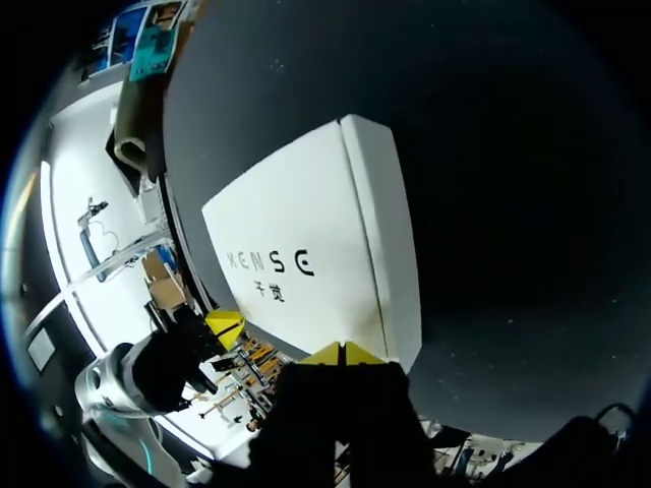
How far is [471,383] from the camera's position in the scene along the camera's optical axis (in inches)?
4.77

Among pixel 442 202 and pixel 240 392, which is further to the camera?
pixel 240 392

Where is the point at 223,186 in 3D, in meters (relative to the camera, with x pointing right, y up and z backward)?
(-0.147, 0.093, -0.230)

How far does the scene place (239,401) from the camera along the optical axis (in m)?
2.435

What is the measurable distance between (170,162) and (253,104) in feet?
1.672

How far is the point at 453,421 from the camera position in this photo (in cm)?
14.8

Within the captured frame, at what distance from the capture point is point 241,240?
0.152 metres

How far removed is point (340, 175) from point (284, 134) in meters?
0.094

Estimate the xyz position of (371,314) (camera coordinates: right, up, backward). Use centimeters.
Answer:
(1.6, -2.7, -10.1)

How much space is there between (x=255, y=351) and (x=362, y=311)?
3334 millimetres

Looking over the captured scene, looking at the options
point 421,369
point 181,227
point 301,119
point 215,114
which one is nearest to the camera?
point 301,119

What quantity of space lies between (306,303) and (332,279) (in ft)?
0.113

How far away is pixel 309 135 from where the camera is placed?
0.079 metres

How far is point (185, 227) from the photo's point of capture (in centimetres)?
47.2

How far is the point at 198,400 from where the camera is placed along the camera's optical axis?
188.2 centimetres

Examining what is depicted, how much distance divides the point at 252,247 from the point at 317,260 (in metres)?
0.064

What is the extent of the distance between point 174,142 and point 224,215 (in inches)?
17.33

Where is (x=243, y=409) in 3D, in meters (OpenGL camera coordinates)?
(-1.436, -2.239, -2.382)

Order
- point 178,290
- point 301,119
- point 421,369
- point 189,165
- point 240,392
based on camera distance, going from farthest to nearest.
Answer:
point 240,392
point 178,290
point 189,165
point 421,369
point 301,119

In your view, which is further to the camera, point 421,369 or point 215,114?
point 215,114

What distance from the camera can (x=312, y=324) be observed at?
0.456ft

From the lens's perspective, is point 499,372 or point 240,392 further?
point 240,392

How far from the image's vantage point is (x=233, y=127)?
172mm
